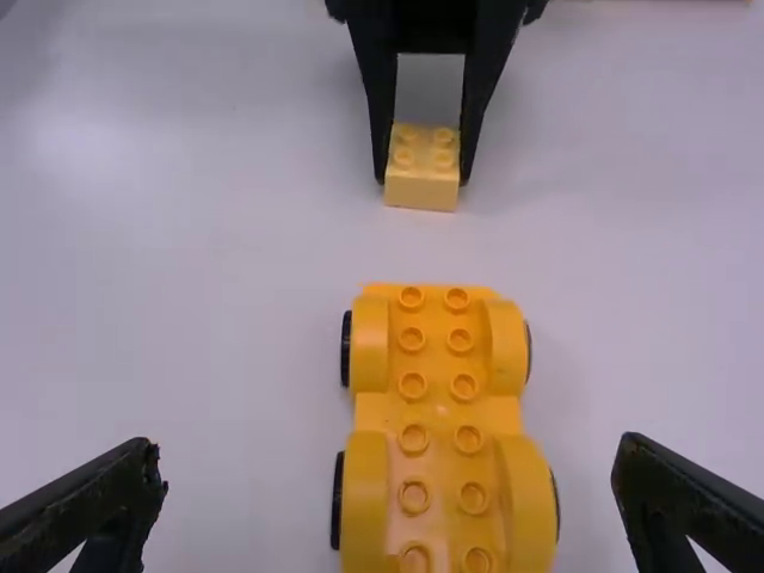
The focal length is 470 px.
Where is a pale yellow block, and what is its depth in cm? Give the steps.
Location: (423, 161)
Edges: (419, 207), (427, 128)
Apparent span = √((427 − 419)² + (207 − 128)²) = 79 px
Real span ≈ 3.8 cm
Depth = focal length × real span / apparent span = 470 × 3.8 / 79 = 22.6 cm
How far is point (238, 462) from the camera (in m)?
0.153
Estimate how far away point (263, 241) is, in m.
0.204
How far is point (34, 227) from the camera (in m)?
0.204
